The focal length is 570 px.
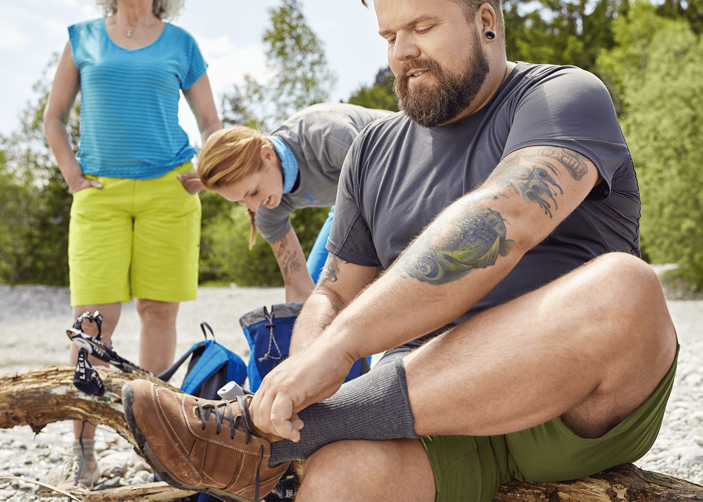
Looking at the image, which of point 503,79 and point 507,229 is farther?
point 503,79

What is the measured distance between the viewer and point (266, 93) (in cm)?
1877

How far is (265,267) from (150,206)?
11.1 m

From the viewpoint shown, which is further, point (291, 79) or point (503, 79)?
point (291, 79)

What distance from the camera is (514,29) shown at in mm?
23203

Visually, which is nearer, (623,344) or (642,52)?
(623,344)

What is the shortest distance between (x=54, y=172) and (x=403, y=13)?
13546mm

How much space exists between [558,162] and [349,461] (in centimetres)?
91

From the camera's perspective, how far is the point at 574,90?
5.01 ft

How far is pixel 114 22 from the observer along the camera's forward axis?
3123 mm

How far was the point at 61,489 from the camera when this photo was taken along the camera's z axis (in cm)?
208

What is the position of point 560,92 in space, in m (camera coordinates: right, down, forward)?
(0.56, -0.43, 1.53)

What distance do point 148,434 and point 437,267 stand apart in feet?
2.75

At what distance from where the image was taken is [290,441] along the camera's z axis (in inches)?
58.7

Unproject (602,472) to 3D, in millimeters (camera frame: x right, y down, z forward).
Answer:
(717, 634, 1622)

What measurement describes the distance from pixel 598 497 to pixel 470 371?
0.61 m

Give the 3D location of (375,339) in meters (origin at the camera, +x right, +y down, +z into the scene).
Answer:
(0.06, 0.21, 1.37)

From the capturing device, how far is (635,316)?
1259mm

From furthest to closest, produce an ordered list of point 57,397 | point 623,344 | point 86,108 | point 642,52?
point 642,52
point 86,108
point 57,397
point 623,344

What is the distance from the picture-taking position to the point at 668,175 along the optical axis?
1169 cm

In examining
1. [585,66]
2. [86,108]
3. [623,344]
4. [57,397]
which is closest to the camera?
[623,344]

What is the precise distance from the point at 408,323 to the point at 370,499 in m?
0.45

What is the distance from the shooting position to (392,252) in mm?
1840
